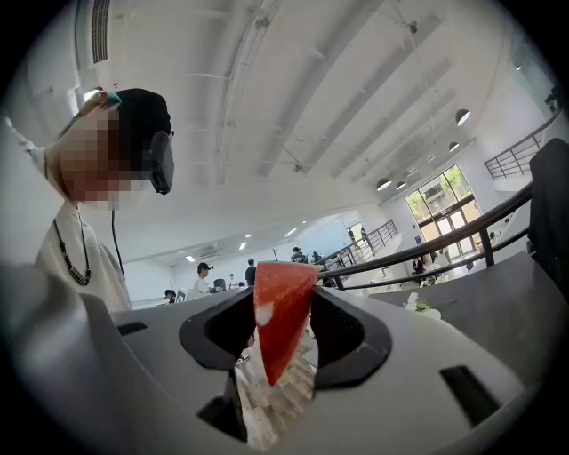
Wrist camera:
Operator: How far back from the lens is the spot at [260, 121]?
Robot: 6.1 ft
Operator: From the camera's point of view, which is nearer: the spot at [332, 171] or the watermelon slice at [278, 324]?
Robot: the watermelon slice at [278, 324]
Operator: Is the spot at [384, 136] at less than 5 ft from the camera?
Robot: no
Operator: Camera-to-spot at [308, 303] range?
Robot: 0.3 ft
